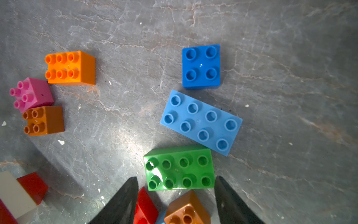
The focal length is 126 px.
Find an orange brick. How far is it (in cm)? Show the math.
Location: (70, 68)
Opposite edges: (48, 68), (94, 68)
Size in the image = 94 - 48 = 46 px
True size ~ 5.2 cm
Depth = focal length * true size / size in the image = 126 * 5.2 / 46 = 14.2 cm
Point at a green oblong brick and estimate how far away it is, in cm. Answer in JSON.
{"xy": [180, 169], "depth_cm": 11.1}
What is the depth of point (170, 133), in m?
0.134
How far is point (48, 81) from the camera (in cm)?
14.6
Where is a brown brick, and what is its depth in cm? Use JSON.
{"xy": [44, 120], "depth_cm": 14.9}
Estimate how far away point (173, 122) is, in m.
0.112
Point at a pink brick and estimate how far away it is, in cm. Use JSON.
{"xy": [32, 94], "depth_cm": 15.3}
